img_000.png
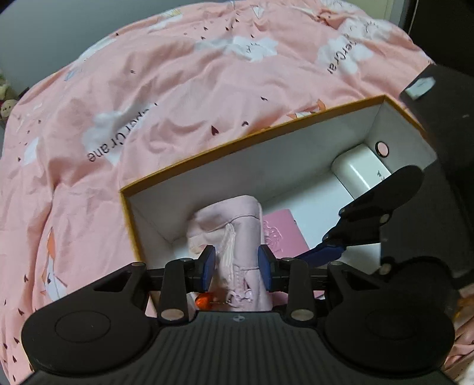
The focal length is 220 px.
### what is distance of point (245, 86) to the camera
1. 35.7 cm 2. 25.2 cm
1

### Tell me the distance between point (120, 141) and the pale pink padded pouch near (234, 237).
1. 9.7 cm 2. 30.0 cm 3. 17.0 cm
2

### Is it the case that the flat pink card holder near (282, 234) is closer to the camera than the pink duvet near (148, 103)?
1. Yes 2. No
1

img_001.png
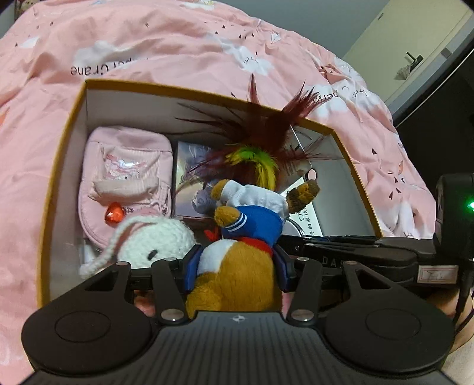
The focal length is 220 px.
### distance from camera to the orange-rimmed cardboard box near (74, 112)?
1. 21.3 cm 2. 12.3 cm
2

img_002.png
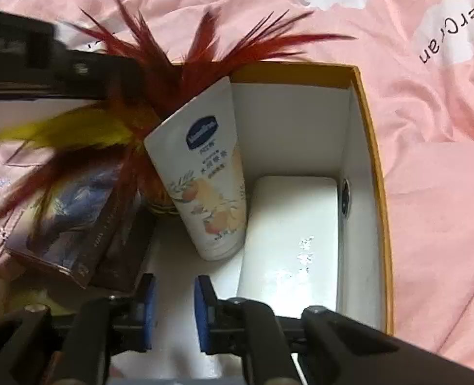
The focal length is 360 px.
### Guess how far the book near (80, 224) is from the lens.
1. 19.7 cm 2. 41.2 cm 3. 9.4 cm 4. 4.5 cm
1

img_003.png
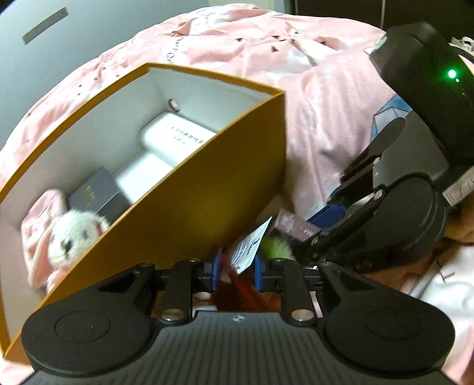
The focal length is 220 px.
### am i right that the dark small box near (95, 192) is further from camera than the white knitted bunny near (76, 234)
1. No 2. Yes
2

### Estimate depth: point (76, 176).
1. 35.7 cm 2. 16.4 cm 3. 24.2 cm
3

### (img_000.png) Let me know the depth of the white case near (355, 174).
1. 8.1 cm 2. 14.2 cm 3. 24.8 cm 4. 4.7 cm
3

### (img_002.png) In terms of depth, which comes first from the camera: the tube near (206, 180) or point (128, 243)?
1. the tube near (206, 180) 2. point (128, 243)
1

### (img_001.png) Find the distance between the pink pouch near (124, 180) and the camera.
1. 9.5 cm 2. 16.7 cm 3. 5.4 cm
2

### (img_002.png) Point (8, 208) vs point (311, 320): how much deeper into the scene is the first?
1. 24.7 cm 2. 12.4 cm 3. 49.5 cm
2

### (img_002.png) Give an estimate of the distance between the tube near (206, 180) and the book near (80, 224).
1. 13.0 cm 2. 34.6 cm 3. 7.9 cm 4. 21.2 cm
3

